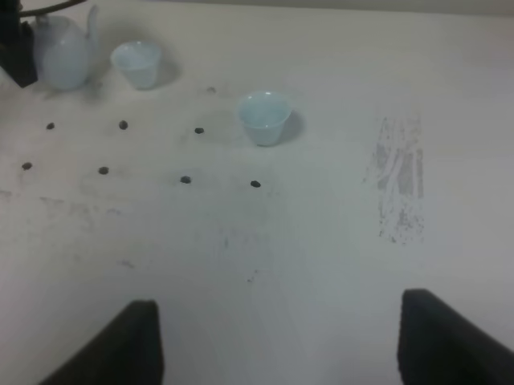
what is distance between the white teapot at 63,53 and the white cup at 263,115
24.6 centimeters.
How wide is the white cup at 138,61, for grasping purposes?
5.2 centimeters.
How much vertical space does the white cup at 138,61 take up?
4.1 centimeters.
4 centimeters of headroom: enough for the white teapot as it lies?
No.
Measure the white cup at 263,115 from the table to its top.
4.2 centimeters.
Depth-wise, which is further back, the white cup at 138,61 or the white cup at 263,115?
The white cup at 138,61.
